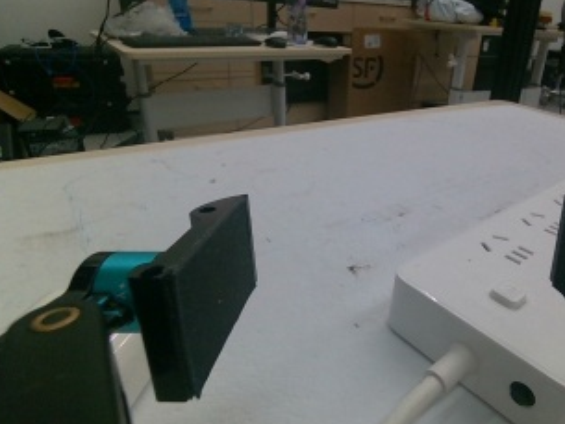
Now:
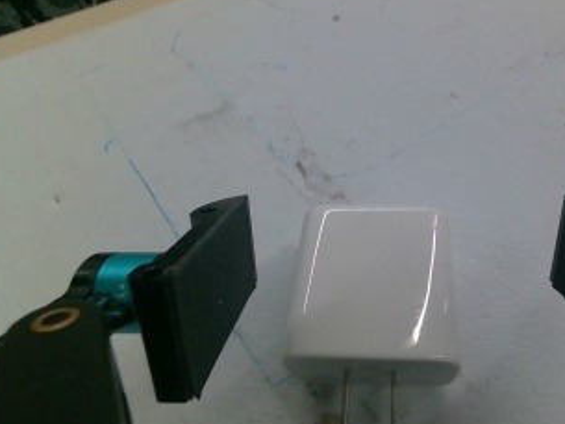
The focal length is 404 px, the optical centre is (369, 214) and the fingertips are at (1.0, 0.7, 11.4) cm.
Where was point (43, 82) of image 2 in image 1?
out of view
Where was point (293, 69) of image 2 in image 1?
[152, 210]
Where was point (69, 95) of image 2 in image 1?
out of view
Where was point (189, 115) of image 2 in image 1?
[38, 232]
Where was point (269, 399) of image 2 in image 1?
out of view
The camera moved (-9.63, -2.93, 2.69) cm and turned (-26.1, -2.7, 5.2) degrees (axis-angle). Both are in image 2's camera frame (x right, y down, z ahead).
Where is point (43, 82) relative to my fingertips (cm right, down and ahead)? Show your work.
In image 1: out of view, so can't triangulate
Depth ≈ 22.0 cm
Right of the camera ≈ -18.0 cm
Down from the camera ≈ -7.3 cm
Offset = (right, down, depth) − fingertips = (-18.0, -7.3, 22.0) − (1.0, 0.7, 11.4) = (-19.0, -8.0, 10.6) cm
Between the fingers? no
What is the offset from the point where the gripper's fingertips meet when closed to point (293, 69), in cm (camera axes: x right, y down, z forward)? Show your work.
In image 1: (152, 210)
Lens distortion: small
Corrected for the turn = (152, 210) rotated by (26.1, 2.7, -5.2) degrees = (147, 36)
Parallax in x = 147 − 293 = -146 px
Pixels from centre = 147 − 369 = -222 px
Depth = (focal length × move right − pixels from centre × move ahead) ÷ parallax = (404 × (-9.63) − (-222) × 2.69) ÷ (-146) = (-3890.52 − (-597.18)) ÷ (-146) = -3293.34 ÷ (-146) = 22.6 cm
Right of the camera = (x − centre x) × depth ÷ focal length = (293 − 369) × 22.6 ÷ 404 = -4.3 cm
Down from the camera = (y − centre y) × depth ÷ focal length = (69 − 214) × 22.6 ÷ 404 = -8.1 cm
Offset = (right, down, depth) − fingertips = (-4.3, -8.1, 22.6) − (1.0, 0.7, 11.4) = (-5.3, -8.8, 11.2) cm
Between the fingers? no
